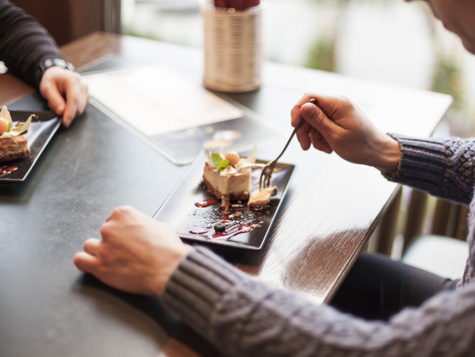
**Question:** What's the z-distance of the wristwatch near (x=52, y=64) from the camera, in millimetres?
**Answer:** About 1368 millimetres

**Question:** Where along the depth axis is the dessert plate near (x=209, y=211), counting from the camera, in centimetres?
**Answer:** About 105.8 centimetres

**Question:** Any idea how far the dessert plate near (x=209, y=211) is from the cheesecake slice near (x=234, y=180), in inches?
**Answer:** About 2.3 inches

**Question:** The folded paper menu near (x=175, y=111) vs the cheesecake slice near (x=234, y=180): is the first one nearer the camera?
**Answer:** Nope

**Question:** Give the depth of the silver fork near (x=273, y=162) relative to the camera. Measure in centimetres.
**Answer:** About 112.2 centimetres

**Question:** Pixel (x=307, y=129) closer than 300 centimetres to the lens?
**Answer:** Yep

